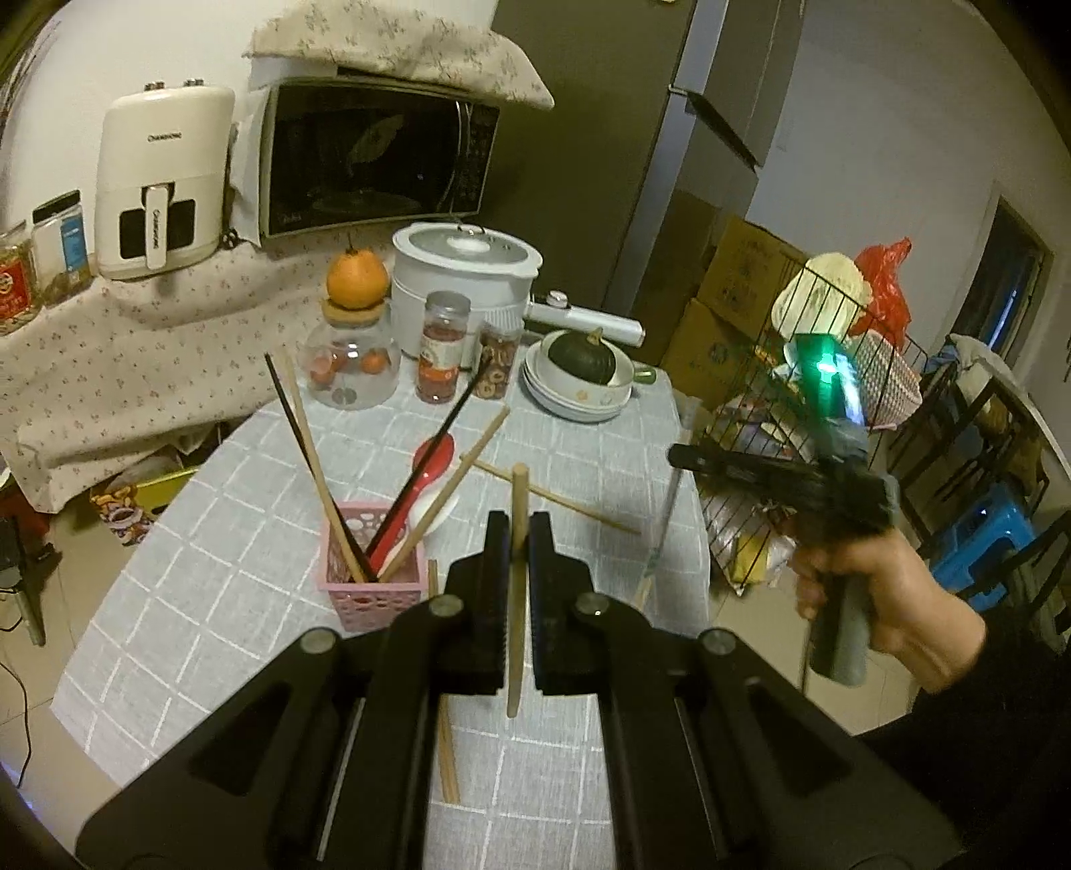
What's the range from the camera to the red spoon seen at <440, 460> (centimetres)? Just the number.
30.1

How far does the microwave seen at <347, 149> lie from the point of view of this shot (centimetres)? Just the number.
48.9

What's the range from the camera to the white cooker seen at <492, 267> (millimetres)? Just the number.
531

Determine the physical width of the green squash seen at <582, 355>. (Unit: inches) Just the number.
3.7

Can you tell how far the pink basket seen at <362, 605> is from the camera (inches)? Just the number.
10.7

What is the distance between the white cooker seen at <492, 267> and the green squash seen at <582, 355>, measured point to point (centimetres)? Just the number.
17.3

